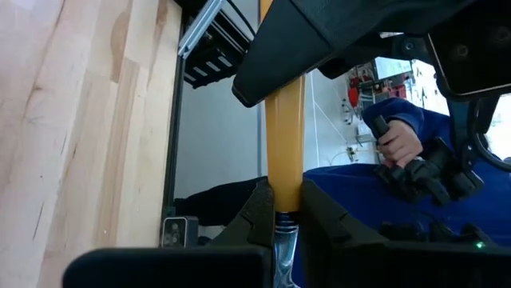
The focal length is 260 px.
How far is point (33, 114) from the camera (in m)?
0.272
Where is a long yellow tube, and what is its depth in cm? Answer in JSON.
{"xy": [284, 102], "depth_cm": 9.9}
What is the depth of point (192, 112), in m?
1.739
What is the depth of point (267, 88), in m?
0.092
